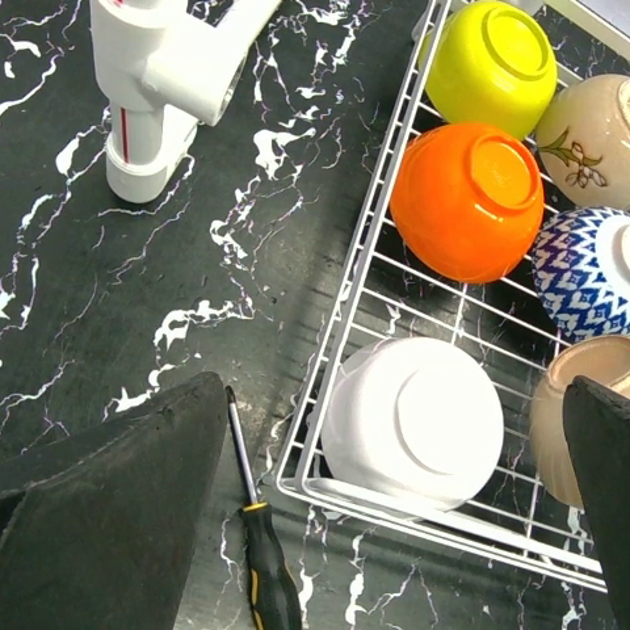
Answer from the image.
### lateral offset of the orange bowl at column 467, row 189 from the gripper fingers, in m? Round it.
0.04 right

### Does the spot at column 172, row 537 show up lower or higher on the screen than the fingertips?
lower

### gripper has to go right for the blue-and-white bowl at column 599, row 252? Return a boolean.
true

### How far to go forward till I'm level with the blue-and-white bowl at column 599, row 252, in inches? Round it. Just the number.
8

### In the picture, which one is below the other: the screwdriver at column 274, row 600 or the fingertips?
the screwdriver at column 274, row 600

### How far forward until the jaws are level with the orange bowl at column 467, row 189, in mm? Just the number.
205

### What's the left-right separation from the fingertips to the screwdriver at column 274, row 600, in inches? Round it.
3 left

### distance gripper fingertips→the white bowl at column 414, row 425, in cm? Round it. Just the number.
15

